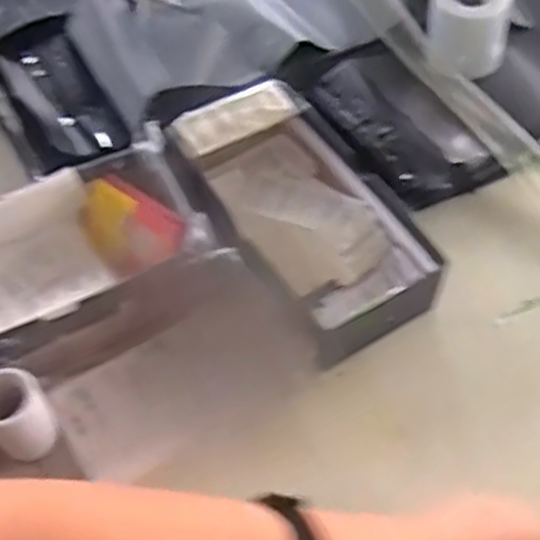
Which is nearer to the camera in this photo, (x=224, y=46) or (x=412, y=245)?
(x=412, y=245)

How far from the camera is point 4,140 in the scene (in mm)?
704

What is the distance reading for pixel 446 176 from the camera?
2.027 feet

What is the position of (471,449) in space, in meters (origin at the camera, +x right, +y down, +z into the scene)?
(0.136, 0.122, 0.518)

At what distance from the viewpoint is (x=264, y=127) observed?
62.3cm

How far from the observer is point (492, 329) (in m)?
0.57

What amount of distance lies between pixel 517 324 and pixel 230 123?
26.7 cm

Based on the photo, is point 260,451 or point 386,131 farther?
point 386,131

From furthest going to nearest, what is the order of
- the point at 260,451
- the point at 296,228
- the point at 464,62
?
the point at 464,62
the point at 296,228
the point at 260,451

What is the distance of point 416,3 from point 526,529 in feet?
1.54

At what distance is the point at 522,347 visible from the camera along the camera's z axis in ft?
1.84

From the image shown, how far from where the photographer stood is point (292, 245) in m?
0.58

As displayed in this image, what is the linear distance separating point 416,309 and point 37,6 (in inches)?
18.25

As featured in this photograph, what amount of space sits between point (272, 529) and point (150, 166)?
33.1 cm

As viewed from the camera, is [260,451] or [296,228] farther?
[296,228]

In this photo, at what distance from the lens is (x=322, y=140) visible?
611 mm

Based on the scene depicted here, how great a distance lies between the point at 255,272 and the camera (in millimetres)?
559

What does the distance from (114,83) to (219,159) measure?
0.14m

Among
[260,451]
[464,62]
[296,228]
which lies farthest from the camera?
[464,62]

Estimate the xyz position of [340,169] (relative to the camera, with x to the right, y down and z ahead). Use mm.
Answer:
(54, -76, 604)

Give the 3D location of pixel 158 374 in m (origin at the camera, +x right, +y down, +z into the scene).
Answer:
(-0.079, 0.075, 0.553)

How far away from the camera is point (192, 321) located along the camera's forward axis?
562mm

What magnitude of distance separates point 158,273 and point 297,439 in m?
0.15
